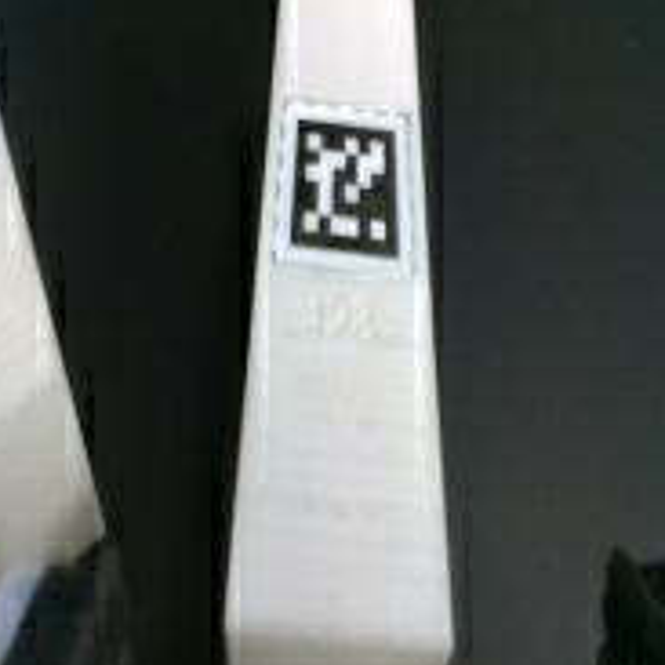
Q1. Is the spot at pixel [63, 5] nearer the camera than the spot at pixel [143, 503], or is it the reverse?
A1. the spot at pixel [143, 503]

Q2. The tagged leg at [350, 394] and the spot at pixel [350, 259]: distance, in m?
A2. around 0.016 m

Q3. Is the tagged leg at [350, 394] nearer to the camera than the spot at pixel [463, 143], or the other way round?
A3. the tagged leg at [350, 394]

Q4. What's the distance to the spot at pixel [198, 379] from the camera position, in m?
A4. around 0.124 m

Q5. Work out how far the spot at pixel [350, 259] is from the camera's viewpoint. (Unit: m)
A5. around 0.098 m

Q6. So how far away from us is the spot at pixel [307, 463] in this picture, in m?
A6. around 0.083 m

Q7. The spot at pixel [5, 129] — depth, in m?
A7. around 0.148 m

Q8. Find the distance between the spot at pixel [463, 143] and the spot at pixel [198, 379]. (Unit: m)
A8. around 0.082 m

